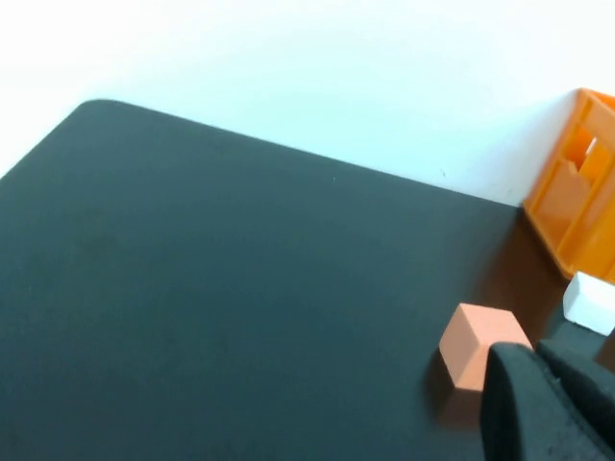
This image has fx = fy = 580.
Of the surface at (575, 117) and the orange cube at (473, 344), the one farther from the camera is the surface at (575, 117).
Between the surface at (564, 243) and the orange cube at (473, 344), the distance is 23.3cm.
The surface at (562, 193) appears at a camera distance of 55.0cm.
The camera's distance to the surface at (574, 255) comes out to 50.8cm.
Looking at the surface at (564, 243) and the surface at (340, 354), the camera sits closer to the surface at (340, 354).
